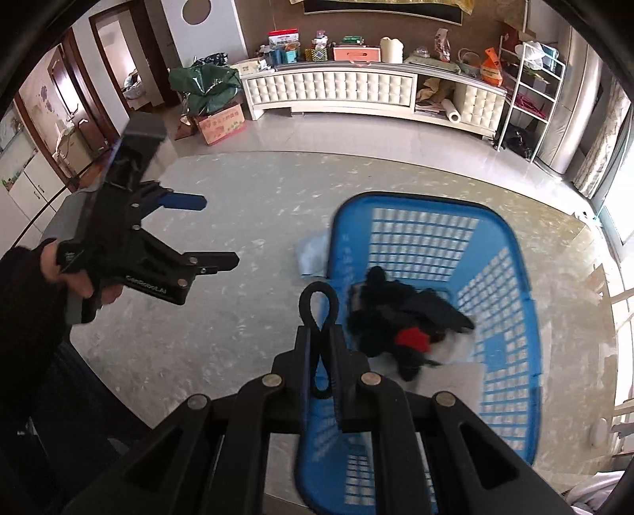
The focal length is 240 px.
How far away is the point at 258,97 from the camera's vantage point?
4.441 ft

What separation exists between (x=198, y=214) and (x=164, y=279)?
1.109ft

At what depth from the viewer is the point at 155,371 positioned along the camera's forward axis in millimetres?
274

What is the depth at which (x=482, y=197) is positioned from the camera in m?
0.372

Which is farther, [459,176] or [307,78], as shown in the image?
[307,78]

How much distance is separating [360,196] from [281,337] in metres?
0.188

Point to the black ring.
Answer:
(318, 307)

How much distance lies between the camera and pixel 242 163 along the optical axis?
0.491m

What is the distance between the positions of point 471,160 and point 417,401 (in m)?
1.486

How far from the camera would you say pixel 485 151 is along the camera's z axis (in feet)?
3.714

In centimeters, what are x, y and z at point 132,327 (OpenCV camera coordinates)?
(-31.1, 9.5, 31.4)

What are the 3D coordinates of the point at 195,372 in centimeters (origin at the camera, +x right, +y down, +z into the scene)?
(-16.1, 13.6, 27.2)

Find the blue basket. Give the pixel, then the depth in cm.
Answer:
(511, 254), 18.0 cm

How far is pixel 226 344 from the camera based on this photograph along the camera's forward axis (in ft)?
0.949

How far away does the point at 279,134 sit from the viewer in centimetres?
134.5

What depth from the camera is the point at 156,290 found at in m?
0.130

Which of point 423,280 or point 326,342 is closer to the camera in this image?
point 326,342

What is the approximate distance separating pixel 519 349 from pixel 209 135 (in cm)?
179.6

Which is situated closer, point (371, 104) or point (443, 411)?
point (443, 411)
